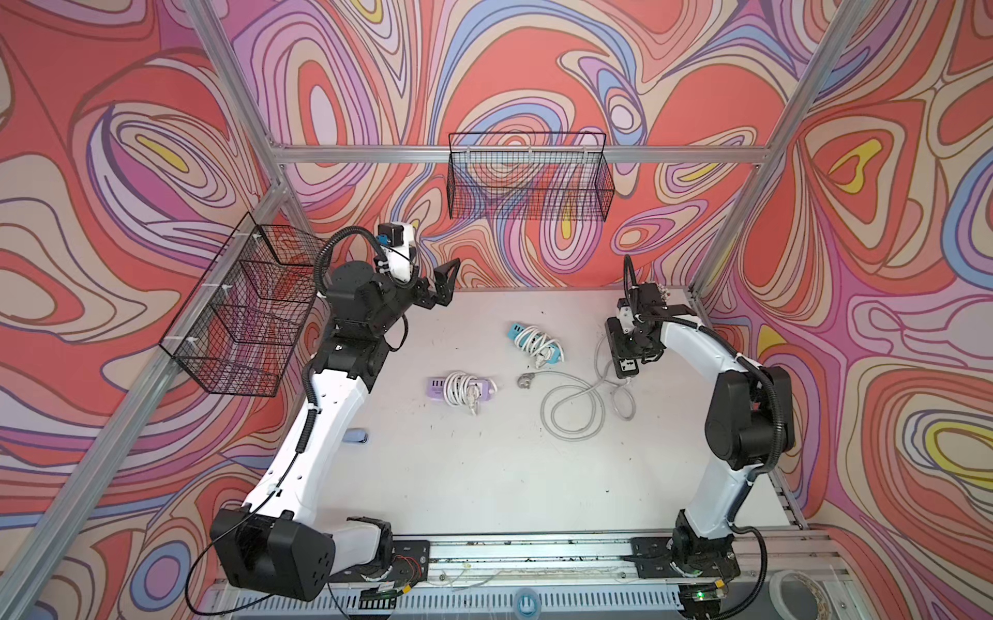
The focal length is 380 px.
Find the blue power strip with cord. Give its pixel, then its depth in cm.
(545, 351), 99.6 cm
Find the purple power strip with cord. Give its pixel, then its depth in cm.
(460, 389), 91.9 cm
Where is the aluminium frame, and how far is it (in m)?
(763, 154), 0.910 m
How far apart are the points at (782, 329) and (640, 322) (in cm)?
42.8
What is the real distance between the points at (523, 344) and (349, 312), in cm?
58.5
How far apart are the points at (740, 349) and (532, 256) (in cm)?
64.3
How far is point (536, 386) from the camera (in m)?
1.00
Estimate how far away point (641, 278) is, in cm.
124.7
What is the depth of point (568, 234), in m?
1.12
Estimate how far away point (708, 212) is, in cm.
105.9
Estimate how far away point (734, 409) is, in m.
0.51
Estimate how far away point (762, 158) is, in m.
0.92
